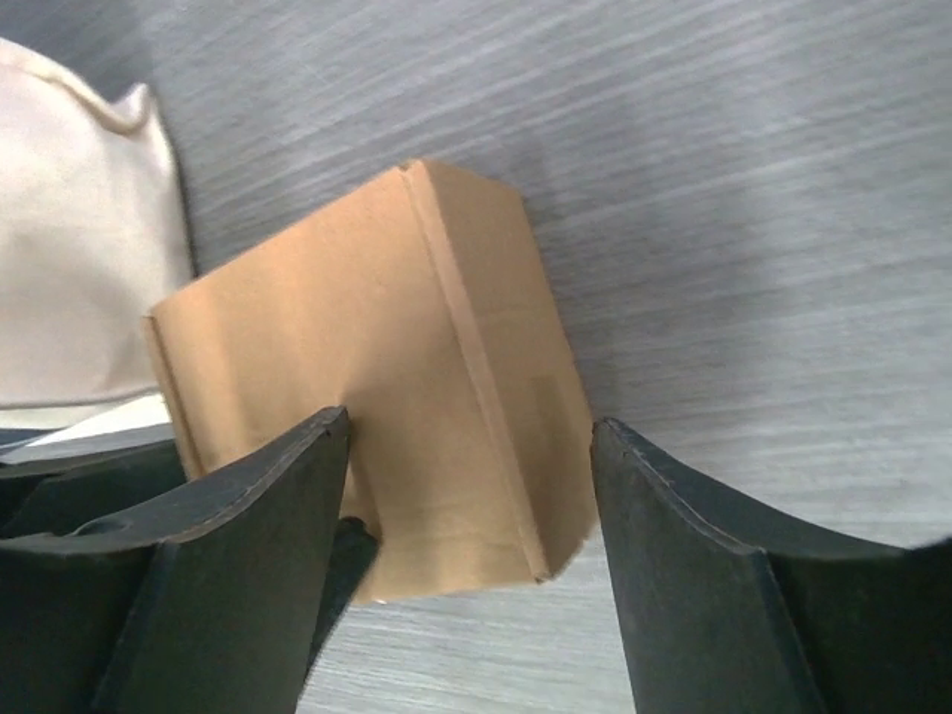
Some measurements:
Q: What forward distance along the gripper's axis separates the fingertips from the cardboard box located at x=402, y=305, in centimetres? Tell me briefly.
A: Estimated 1.4 centimetres.
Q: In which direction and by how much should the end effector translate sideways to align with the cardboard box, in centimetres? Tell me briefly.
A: 1.5 centimetres to the left, roughly.
